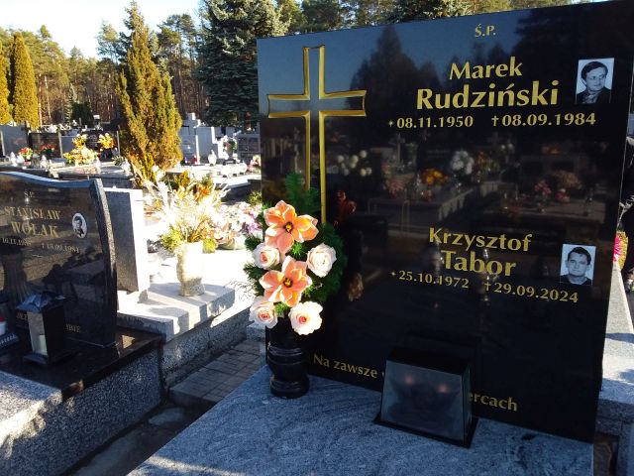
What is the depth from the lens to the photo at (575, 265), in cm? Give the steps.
Edge pixels: (577, 245), (577, 285)
Physical span parallel to the image plane ≈ 11.7 cm
Span in the image = 285 - 245 = 40 px
Focal length ≈ 510 px
Distance from the camera = focal length · physical span / span in the image = 510 · 11.7 / 40 = 149.2 cm
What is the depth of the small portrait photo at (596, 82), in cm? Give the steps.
Edge pixels: (593, 60), (593, 104)
Physical span parallel to the image plane ≈ 12.2 cm
Span in the image = 104 - 60 = 44 px
Distance from the camera = focal length · physical span / span in the image = 510 · 12.2 / 44 = 141.4 cm
